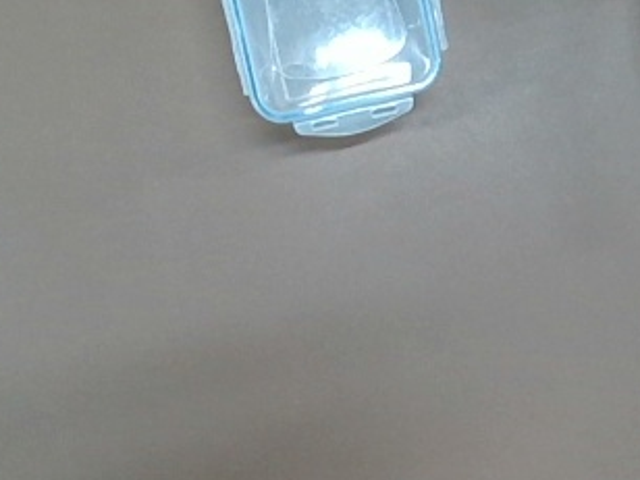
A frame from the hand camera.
(1) Where along the depth axis is point (x=69, y=125), counting from the camera?
Solution: 25.2 inches.
(2) From this vantage point, how far off is point (x=314, y=59)?
Solution: 23.1 inches.
(3) Depth reading at point (x=408, y=7)?
Solution: 22.6 inches.
(4) How much distance lies between point (x=154, y=57) and point (x=94, y=458), point to point?
Solution: 12.6 inches.
(5) Find the distance between point (x=289, y=67) and the camera.
Solution: 23.2 inches.
